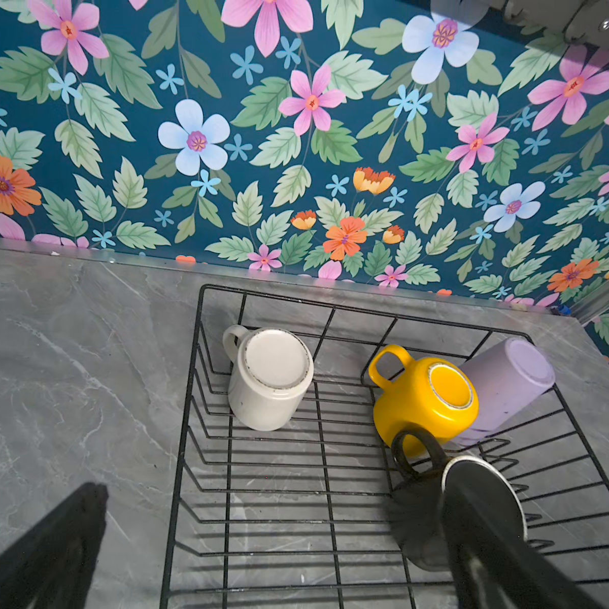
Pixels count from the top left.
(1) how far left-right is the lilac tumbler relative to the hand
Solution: From here, 26.0 centimeters right.
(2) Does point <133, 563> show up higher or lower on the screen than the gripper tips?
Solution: Point <133, 563> is lower in the photo.
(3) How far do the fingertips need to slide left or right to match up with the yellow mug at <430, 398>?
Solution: Close to 16.5 centimeters right.
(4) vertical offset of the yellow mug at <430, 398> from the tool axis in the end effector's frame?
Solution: It's 14.7 centimeters down in the gripper's frame.
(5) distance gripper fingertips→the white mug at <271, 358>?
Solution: Distance is 26.0 centimeters.
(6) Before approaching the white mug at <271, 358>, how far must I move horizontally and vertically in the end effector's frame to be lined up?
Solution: Move the gripper 0.1 centimeters right and 11.5 centimeters down.
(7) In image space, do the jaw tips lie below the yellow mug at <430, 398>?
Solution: Yes.
